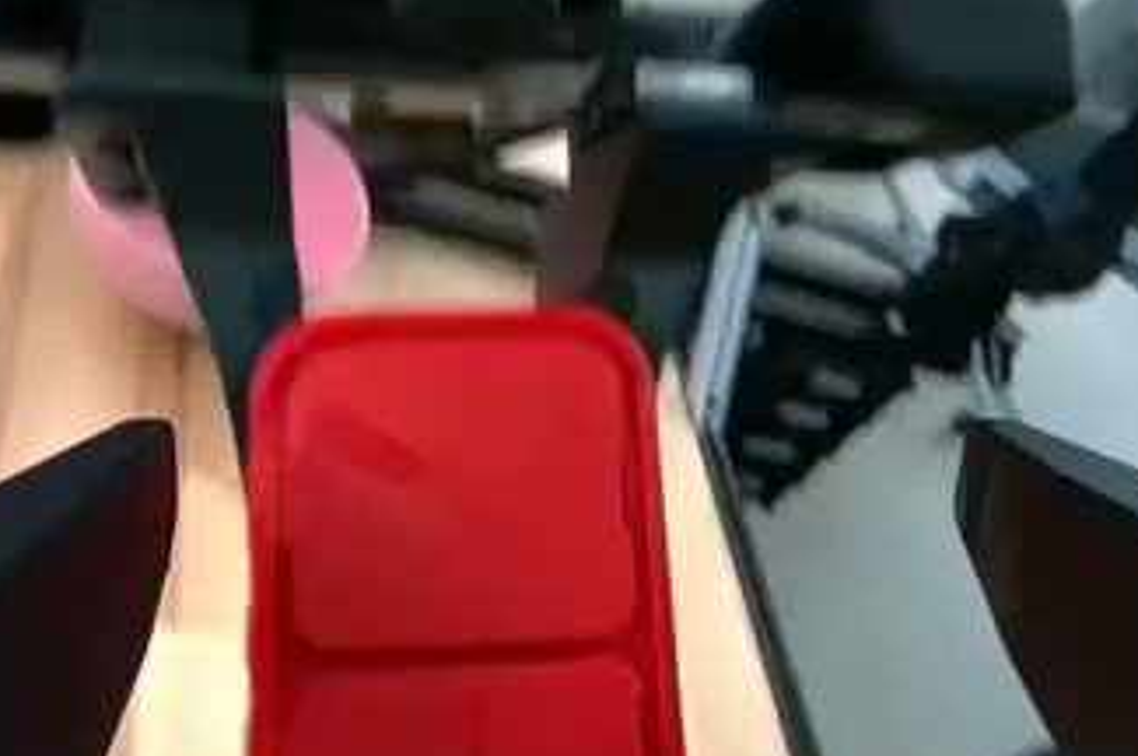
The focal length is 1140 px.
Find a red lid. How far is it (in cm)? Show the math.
Pixel: (467, 687)
Endpoints: (253, 598), (667, 598)
Span in the image = 667 − 253 = 414 px
Actual span ≈ 4.6 cm
Distance = focal length × actual span ÷ span in the image = 1140 × 4.6 ÷ 414 = 12.7 cm
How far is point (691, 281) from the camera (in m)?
0.166
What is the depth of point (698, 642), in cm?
57.9
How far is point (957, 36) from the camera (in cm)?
16.2
